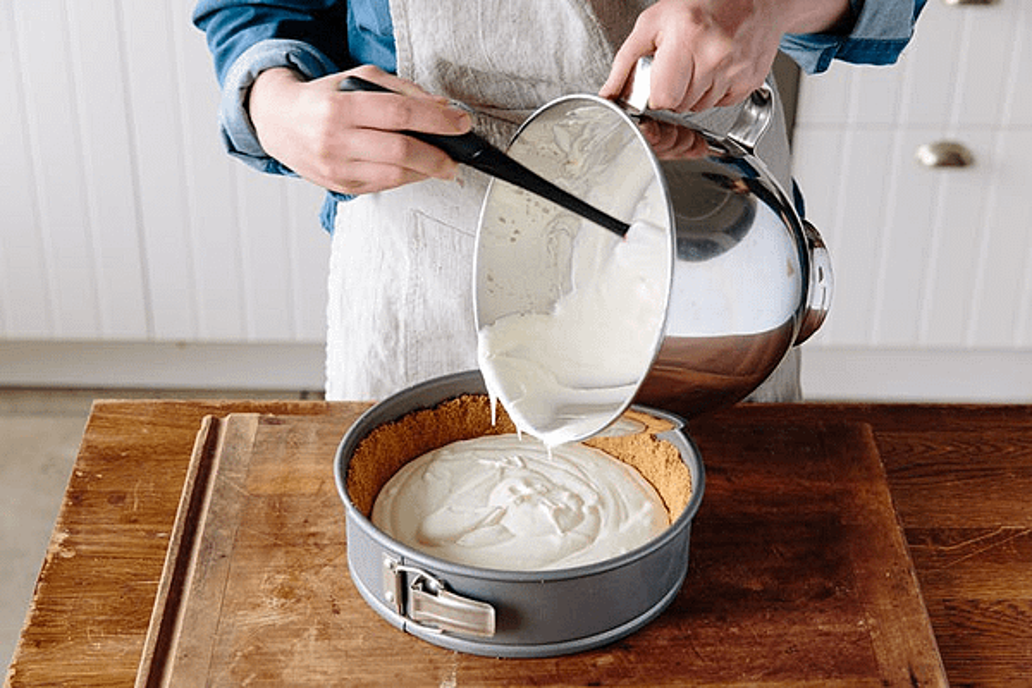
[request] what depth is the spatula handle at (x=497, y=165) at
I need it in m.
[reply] about 1.3 m
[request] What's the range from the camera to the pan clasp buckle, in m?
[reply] about 1.3 m
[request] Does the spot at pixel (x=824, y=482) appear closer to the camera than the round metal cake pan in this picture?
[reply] nope
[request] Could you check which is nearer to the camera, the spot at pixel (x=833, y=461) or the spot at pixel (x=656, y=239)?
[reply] the spot at pixel (x=656, y=239)
